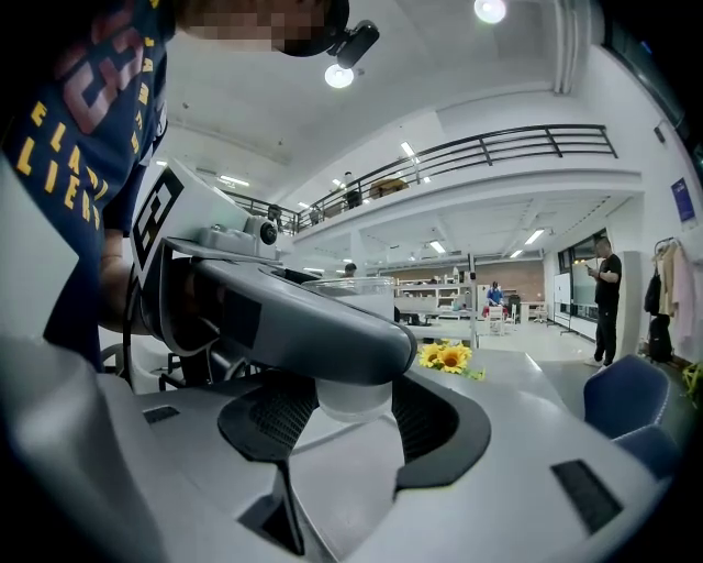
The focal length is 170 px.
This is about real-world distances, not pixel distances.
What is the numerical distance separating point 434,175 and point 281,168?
208.52 inches

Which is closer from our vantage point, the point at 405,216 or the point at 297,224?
the point at 405,216

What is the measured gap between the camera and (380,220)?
115.37 inches

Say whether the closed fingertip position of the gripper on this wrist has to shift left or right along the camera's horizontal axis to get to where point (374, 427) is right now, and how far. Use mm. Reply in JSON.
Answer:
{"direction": "right", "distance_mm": 58}

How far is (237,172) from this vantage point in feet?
15.758

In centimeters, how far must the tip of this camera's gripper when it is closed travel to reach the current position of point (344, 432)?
35.1

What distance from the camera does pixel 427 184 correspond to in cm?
227.0

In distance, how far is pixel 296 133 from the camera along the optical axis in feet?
11.942

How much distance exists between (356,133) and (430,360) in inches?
194.40

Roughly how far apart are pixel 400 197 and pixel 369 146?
3.097m

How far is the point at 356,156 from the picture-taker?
15.001 feet

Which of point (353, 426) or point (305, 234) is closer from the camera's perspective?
point (353, 426)

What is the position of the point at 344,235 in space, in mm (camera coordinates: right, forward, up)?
(-176, 3669, 1087)

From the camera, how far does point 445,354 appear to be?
0.427 m

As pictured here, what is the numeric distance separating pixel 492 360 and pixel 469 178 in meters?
2.496

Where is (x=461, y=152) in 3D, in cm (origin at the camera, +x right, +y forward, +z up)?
(190.1, 210.4, 227.9)

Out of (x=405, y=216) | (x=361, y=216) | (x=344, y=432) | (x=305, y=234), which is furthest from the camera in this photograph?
(x=305, y=234)

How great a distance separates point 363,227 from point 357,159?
10.898 ft

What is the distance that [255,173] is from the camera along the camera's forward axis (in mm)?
5078

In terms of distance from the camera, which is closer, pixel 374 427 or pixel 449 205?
pixel 374 427

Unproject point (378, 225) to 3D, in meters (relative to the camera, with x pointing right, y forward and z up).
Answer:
(0.509, 3.090, 1.121)

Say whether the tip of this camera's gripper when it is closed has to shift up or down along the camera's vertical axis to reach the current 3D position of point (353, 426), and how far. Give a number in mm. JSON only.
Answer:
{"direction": "down", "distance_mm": 287}

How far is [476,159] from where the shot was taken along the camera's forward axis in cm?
199.3

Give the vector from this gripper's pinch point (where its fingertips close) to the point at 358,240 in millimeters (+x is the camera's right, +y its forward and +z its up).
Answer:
(138, 3153, 927)

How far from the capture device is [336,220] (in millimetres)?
3499

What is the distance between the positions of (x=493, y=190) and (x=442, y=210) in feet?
2.784

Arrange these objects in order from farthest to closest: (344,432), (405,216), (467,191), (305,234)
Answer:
(305,234) → (405,216) → (467,191) → (344,432)
